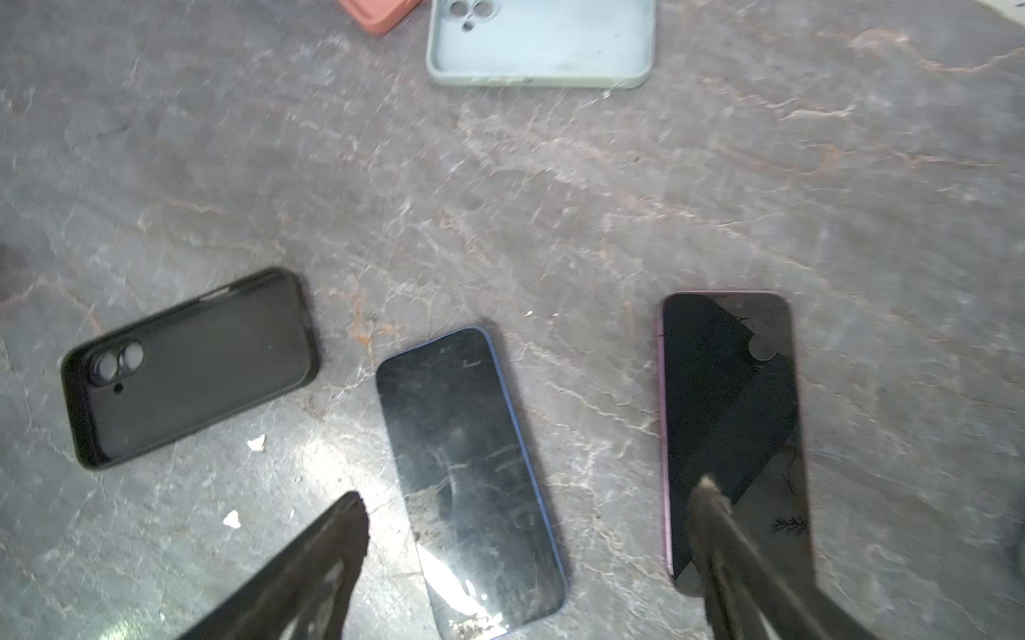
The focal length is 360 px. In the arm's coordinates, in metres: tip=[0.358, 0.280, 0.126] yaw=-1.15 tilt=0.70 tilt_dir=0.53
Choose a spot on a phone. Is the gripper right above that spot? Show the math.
Phone: pixel (478, 518)
Where the gripper would land: (540, 451)
Gap right in the image ≈ -0.033 m
Gap up in the image ≈ -0.032 m
Image right, in the arm's axes = (cos(yaw), sin(yaw)) = (cos(-1.15), sin(-1.15)) = (0.408, -0.913)
Image up, in the arm's axes = (-sin(yaw), cos(yaw)) = (0.913, 0.408)
Move = gap right × image right + gap up × image up = -0.033 × (0.408, -0.913) + (-0.032) × (0.913, 0.408) = (-0.043, 0.017) m
Target = tip + move = (0.358, 0.280) + (-0.043, 0.017) = (0.315, 0.297) m
Distance to move = √((-0.043)² + 0.017²) = 0.046 m
Lined up (within 0.02 m)? 0.046 ≥ 0.02, so no
